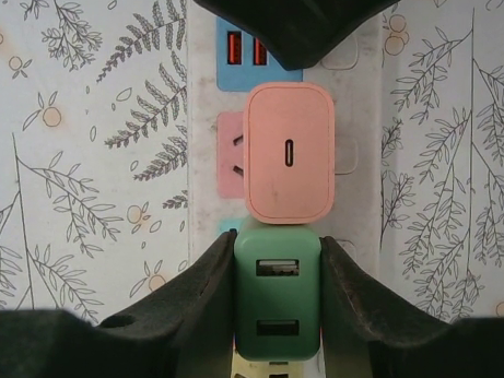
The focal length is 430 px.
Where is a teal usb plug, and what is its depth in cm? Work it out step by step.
Position in the image: (278, 257)
Opposite edges: (277, 225), (277, 359)
Span in pixels = 359 - 225 = 134 px
Actual span ≈ 3.9 cm
Depth = focal length × actual span / span in pixels = 430 × 3.9 / 134 = 12.5 cm
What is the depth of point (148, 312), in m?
0.079
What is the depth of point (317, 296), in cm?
12.6
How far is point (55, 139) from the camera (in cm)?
19.2
